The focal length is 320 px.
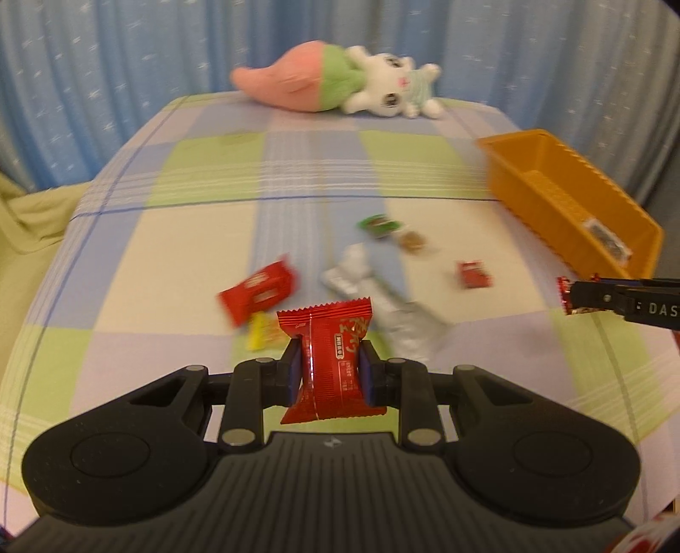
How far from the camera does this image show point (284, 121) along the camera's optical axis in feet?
1.622

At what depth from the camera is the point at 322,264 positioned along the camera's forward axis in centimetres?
29.5

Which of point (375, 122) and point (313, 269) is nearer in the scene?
point (313, 269)

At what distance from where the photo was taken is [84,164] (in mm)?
775

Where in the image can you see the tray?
(553, 195)

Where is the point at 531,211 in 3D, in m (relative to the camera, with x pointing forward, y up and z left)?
(0.319, 0.069, -0.237)

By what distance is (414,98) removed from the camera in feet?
1.675

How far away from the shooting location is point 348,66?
0.459 metres

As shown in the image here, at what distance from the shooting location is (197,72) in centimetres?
61.3

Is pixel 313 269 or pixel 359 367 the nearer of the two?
pixel 359 367

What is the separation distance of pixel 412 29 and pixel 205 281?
75.5cm

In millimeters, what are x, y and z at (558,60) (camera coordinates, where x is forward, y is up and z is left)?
(592, 610, -659)

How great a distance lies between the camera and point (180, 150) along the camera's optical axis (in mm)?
433

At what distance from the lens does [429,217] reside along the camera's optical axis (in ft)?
1.134

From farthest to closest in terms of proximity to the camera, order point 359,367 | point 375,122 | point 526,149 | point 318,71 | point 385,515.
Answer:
point 375,122 → point 318,71 → point 526,149 → point 359,367 → point 385,515

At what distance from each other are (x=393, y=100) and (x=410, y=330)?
1.395 feet

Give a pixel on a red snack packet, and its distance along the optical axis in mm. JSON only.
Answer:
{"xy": [332, 360], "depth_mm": 139}

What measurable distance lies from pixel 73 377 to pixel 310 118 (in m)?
0.503

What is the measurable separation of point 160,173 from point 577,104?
1035 millimetres
